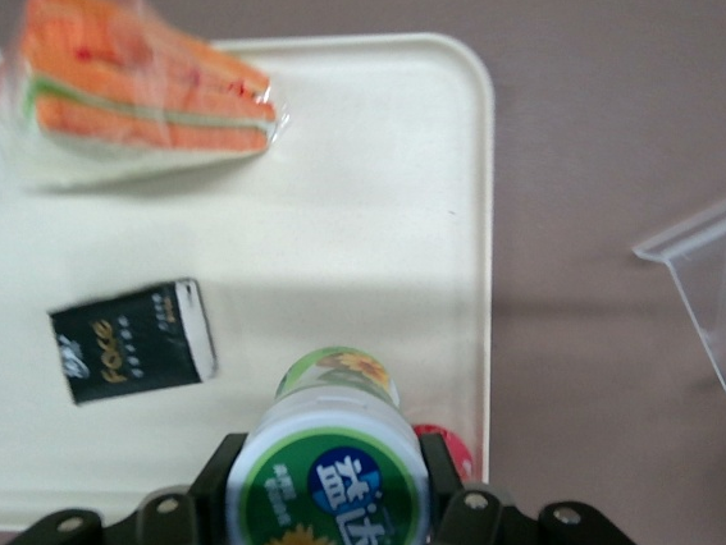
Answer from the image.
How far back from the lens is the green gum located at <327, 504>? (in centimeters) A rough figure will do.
About 12 cm from the camera.
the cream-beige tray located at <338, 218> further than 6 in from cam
yes
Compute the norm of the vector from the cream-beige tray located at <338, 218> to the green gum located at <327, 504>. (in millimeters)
Roughly 166 mm in a straight line.
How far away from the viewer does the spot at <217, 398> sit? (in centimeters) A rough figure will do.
It's 28 cm away.
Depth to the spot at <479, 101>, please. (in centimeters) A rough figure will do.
Roughly 25 cm from the viewpoint.
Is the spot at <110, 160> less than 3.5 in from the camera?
no
